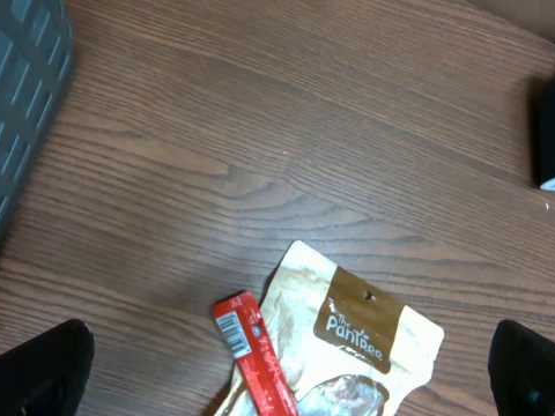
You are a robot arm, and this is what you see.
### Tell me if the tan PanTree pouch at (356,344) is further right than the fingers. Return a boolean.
true

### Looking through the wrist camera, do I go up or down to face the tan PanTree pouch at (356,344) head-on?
down

